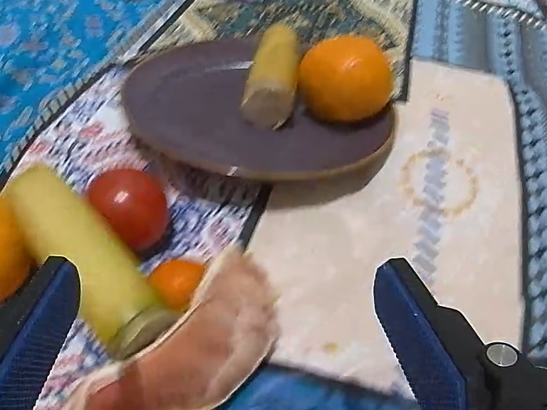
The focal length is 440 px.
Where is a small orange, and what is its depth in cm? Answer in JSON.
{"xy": [175, 280], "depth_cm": 19.6}
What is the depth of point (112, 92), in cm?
32.6
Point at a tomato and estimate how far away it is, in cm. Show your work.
Position in the image: (128, 196)
Edges: (106, 172), (162, 236)
Span in pixels = √((162 − 106)² + (236 − 172)²) = 85 px
Actual span ≈ 4.6 cm
Depth = focal length × actual span ÷ span in pixels = 440 × 4.6 ÷ 85 = 23.8 cm
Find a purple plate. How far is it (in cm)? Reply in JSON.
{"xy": [184, 94], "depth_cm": 32.3}
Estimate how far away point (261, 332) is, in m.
0.184
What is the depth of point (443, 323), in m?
0.079
